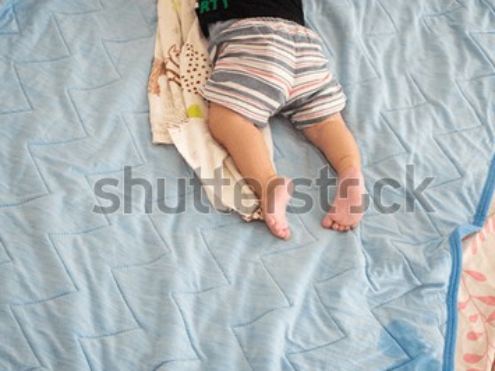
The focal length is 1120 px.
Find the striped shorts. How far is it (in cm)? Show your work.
Location: (272, 73)
Edge pixels: (212, 50), (345, 99)
Size in the image = sqrt((345 - 212)^2 + (99 - 50)^2) = 142 px
Actual size: about 22.5 cm
Distance from the camera = focal length * actual size / size in the image = 1120 * 22.5 / 142 = 177.5 cm
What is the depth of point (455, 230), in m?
1.662
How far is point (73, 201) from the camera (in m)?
1.631
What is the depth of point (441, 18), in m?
2.000
